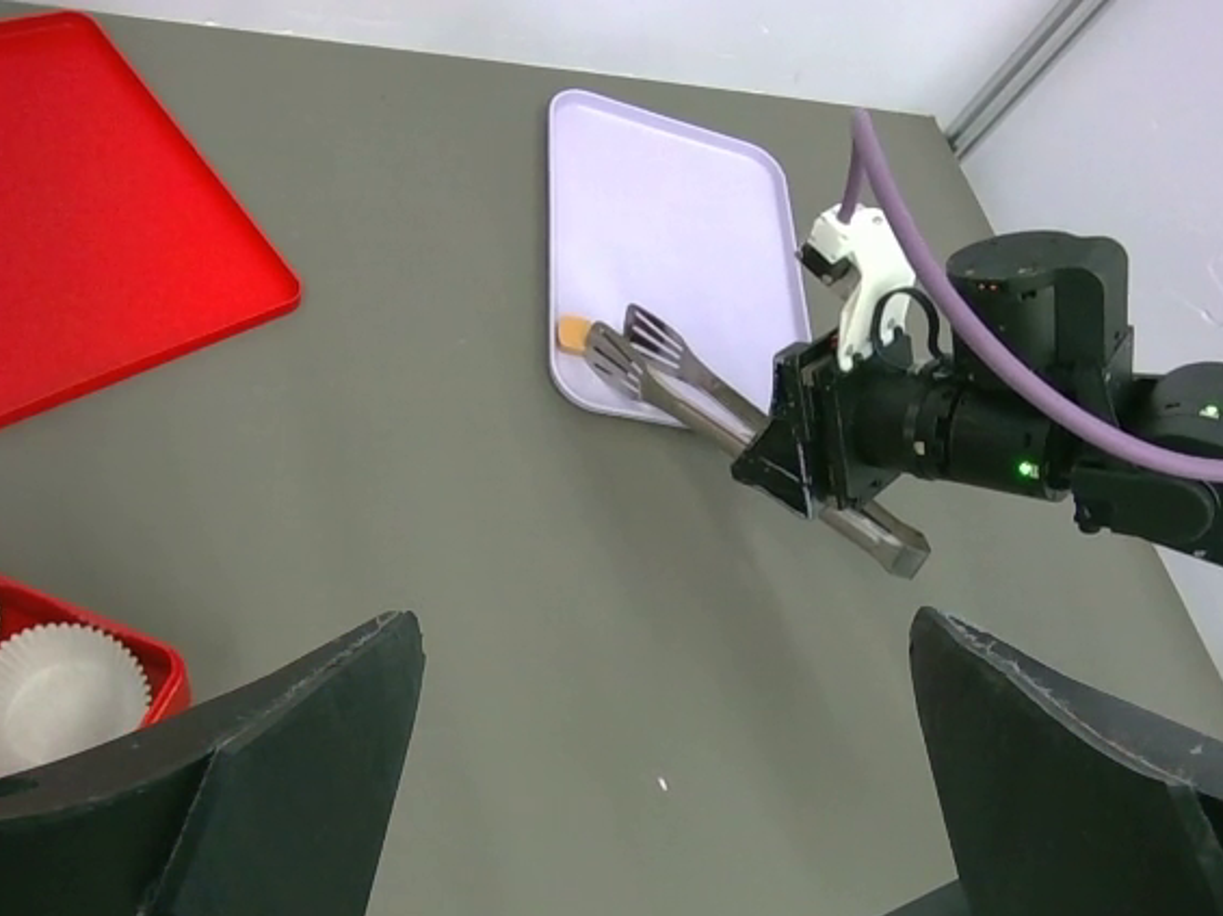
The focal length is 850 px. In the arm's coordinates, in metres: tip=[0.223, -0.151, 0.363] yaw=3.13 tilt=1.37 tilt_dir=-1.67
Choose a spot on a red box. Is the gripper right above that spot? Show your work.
Red box: pixel (24, 607)
Spot straight below the gripper: (395, 845)
Error right in the image: about -0.186 m
Error up in the image: about 0.090 m
Image right, in the arm's axes = (cos(yaw), sin(yaw)) = (cos(3.13), sin(3.13)) = (-1.000, 0.012)
Image up, in the arm's axes = (-sin(yaw), cos(yaw)) = (-0.012, -1.000)
Move = error right * image right + error up * image up = -0.186 * (-1.000, 0.012) + 0.090 * (-0.012, -1.000) = (0.185, -0.092) m
Goal = tip + move = (0.223, -0.151) + (0.185, -0.092) = (0.408, -0.243) m
Length of the move = sqrt(0.185^2 + (-0.092)^2) = 0.207 m
Lined up (within 0.02 m)? 0.207 >= 0.02, so no
